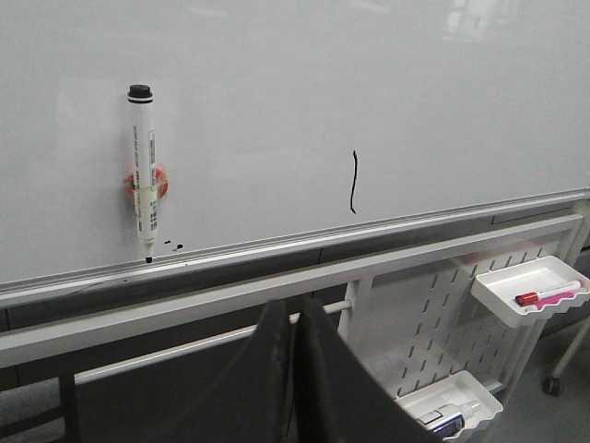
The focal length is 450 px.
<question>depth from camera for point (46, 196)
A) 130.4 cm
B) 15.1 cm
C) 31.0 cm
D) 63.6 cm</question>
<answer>C) 31.0 cm</answer>
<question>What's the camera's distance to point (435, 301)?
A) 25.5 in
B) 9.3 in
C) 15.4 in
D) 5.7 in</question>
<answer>A) 25.5 in</answer>
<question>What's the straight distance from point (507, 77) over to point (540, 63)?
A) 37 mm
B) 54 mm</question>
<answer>B) 54 mm</answer>
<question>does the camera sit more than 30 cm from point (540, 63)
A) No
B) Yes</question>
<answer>B) Yes</answer>
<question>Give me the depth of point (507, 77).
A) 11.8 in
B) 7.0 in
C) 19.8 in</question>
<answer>C) 19.8 in</answer>
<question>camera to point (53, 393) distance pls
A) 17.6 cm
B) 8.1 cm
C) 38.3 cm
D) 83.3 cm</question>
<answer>C) 38.3 cm</answer>
